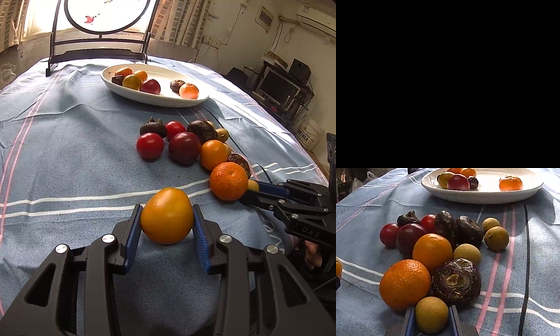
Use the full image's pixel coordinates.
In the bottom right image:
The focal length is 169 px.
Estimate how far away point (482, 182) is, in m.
0.333
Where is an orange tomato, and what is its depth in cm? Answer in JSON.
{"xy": [433, 249], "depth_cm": 14.9}
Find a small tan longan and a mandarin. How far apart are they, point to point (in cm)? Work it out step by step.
Small tan longan: at (431, 314), depth ≈ 11.3 cm
Mandarin: at (405, 284), depth ≈ 12.1 cm
Offset in the image plane ≈ 2.7 cm
Depth offset = 12.1 - 11.3 = 0.8 cm
Distance = sqrt(offset in the image plane^2 + depth offset^2) = sqrt(2.7^2 + 0.8^2) = 2.8 cm
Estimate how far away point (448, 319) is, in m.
0.119
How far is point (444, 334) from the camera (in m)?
0.116
